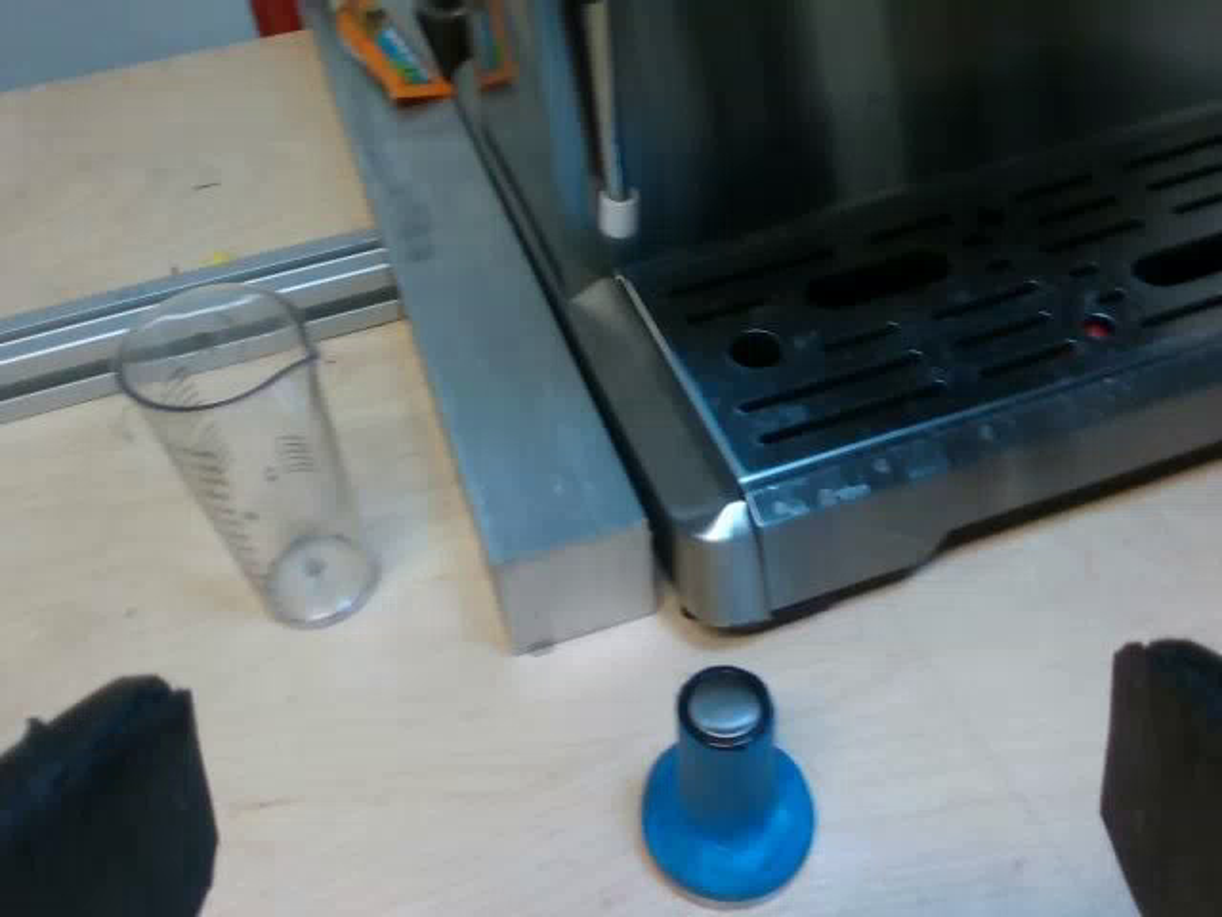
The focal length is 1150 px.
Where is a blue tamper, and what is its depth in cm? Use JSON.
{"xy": [726, 793], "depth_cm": 30.2}
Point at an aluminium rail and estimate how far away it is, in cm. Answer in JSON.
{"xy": [73, 352], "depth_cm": 46.8}
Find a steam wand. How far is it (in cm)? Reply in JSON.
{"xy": [608, 115], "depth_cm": 38.1}
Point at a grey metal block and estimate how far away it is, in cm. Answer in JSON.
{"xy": [516, 440], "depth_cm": 38.5}
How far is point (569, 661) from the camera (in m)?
0.39
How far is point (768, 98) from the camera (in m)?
0.40
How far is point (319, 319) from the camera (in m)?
0.49
